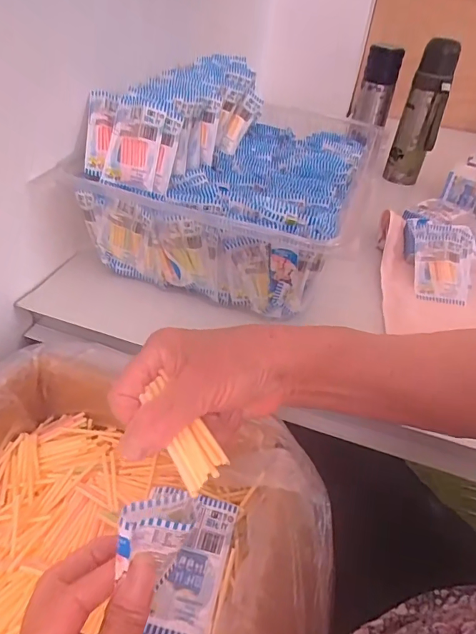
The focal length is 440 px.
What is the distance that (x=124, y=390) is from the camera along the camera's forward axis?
0.825 feet

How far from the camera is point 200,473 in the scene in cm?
22.7

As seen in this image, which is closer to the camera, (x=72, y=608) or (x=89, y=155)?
(x=72, y=608)

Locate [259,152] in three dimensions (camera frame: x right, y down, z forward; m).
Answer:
(0.032, -0.249, 0.661)

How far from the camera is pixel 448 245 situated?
61.0 centimetres

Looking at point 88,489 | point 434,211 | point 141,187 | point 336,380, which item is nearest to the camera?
point 336,380

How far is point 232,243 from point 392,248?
0.967ft

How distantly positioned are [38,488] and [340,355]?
0.303 m

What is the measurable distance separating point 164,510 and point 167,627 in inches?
5.33

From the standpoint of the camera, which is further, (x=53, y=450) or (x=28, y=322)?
(x=28, y=322)

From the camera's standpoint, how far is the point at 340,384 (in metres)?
0.276

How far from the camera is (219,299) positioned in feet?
1.710

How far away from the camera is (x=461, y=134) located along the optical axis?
4.182 ft

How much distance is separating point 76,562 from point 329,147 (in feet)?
1.872

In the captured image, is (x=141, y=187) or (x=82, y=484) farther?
(x=141, y=187)

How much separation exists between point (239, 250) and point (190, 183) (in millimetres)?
133

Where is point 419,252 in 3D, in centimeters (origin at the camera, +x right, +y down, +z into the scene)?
(25.3, -9.0, 60.8)

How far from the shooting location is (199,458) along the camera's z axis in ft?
0.758

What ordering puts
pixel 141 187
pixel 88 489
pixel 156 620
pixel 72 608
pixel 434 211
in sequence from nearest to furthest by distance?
1. pixel 72 608
2. pixel 156 620
3. pixel 88 489
4. pixel 141 187
5. pixel 434 211

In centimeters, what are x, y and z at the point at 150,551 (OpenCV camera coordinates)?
(-4.7, 12.7, 23.7)

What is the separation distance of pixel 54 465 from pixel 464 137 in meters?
1.380

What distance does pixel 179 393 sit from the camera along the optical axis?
23.5 centimetres

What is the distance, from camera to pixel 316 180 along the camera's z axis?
58.2 cm
